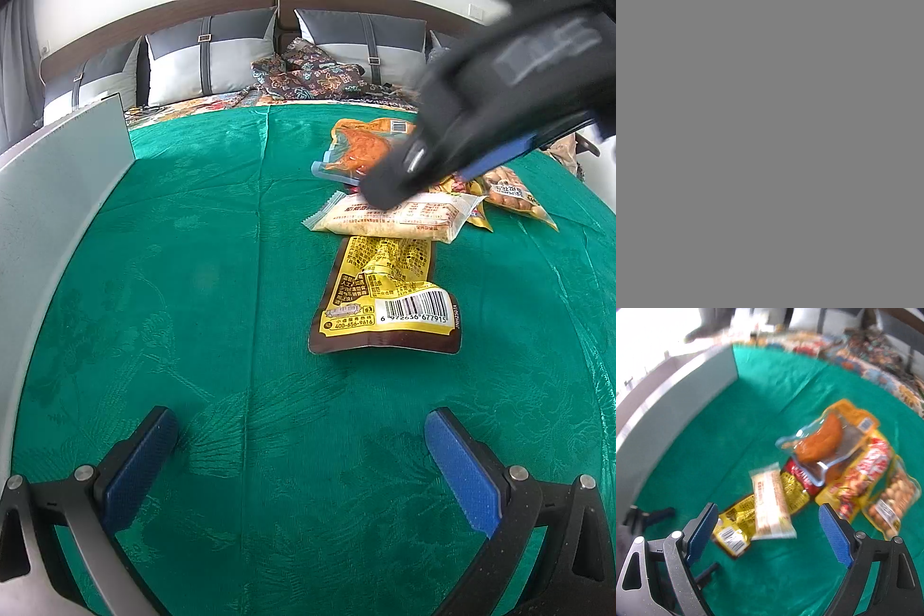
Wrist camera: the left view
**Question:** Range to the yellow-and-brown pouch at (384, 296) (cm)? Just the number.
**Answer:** 13.4

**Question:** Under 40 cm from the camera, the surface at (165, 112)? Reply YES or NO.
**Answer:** NO

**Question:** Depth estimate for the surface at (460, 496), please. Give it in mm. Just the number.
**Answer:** 69

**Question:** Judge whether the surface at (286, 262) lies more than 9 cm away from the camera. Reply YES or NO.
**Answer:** YES

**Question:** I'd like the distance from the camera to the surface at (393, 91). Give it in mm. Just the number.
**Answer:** 768

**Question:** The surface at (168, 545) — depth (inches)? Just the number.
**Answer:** 2.8

